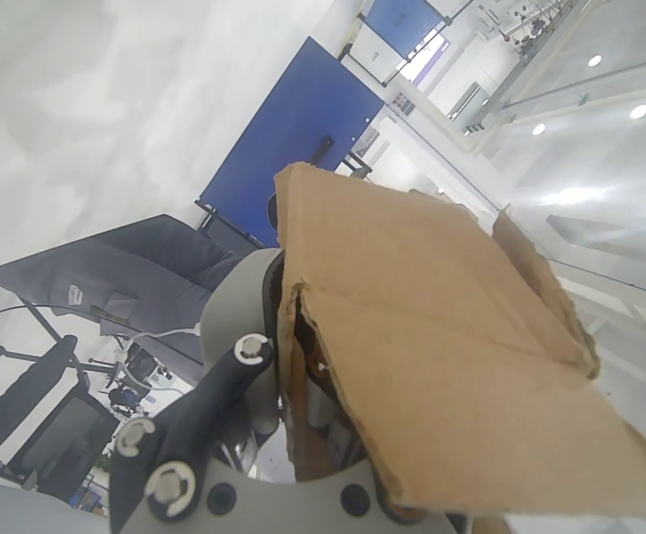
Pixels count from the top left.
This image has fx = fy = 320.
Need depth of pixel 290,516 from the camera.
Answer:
0.06 m
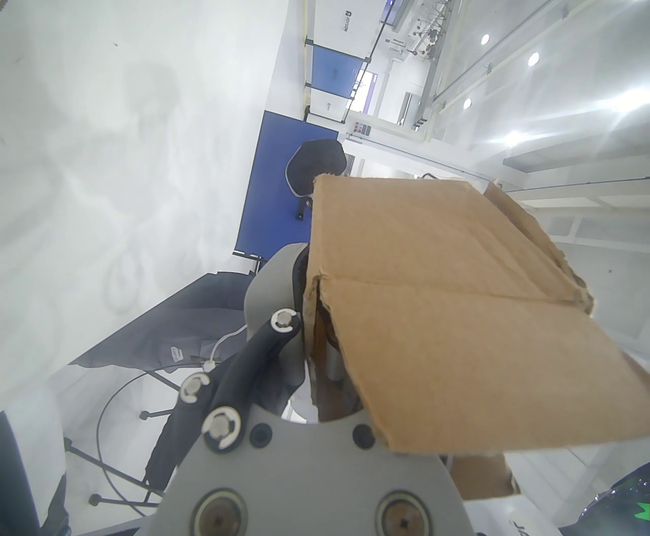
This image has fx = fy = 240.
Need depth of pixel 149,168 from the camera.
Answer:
0.22 m
